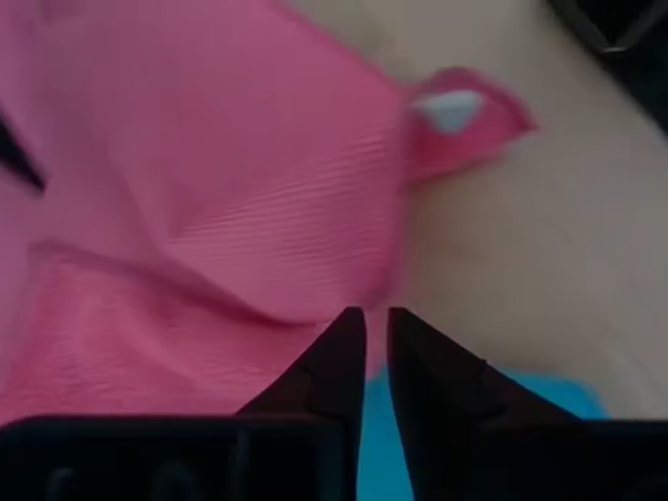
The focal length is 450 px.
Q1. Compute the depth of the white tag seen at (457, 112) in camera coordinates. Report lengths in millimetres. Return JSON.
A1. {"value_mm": 168}

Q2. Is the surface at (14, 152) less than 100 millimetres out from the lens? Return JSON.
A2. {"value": false}

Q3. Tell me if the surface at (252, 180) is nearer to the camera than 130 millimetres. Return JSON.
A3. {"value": false}

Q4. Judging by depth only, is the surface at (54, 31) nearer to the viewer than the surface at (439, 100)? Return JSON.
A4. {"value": false}

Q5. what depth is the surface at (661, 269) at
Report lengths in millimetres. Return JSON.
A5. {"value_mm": 154}

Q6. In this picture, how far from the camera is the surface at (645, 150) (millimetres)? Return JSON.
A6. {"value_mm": 161}

